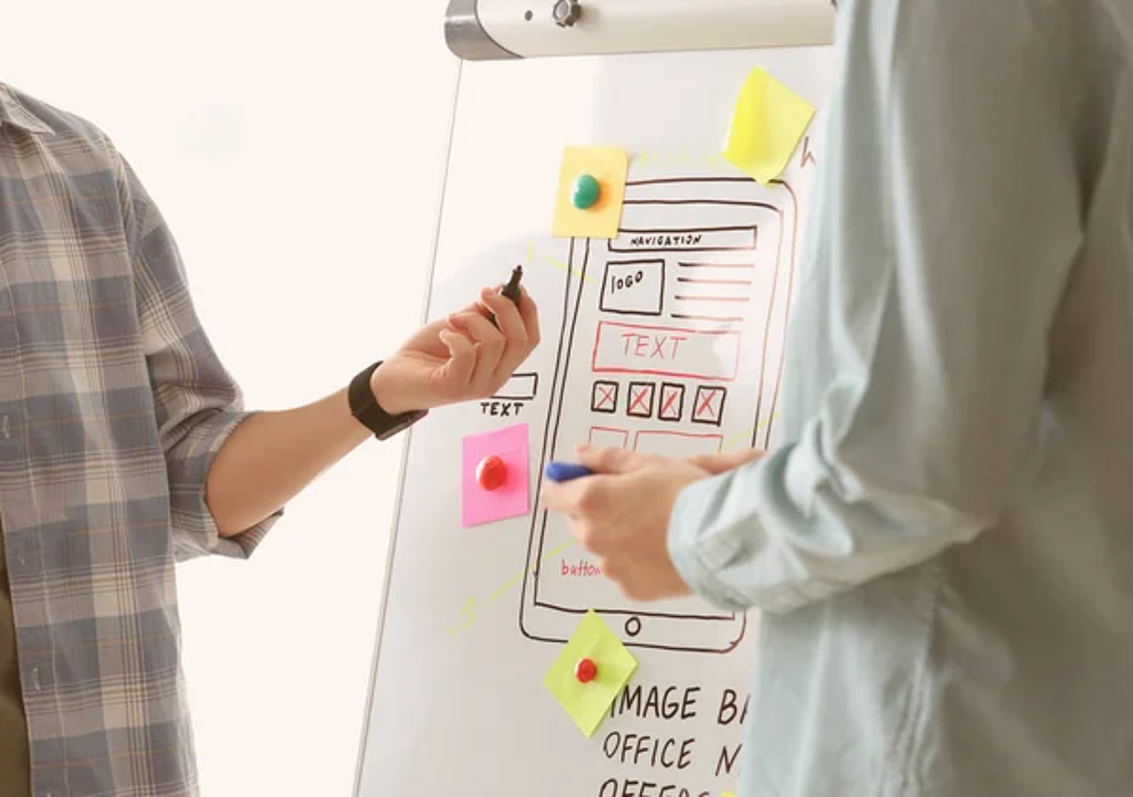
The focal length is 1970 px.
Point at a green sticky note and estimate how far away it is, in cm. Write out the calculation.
Position in the image: (603, 673)
Endpoints: (578, 728), (601, 618)
Span in the image = √((601 - 578)² + (728 - 618)²) = 112 px
True span ≈ 8.5 cm
Distance from the camera = focal length × true span / span in the image = 1970 × 8.5 / 112 = 149.5 cm
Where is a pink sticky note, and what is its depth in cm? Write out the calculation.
Position in the image: (512, 482)
Endpoints: (486, 522), (505, 429)
Span in the image = √((505 - 486)² + (522 - 429)²) = 95 px
True span ≈ 7.5 cm
Distance from the camera = focal length × true span / span in the image = 1970 × 7.5 / 95 = 155.5 cm
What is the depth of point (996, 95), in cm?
99.4
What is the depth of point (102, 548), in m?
1.488
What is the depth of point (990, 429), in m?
1.004
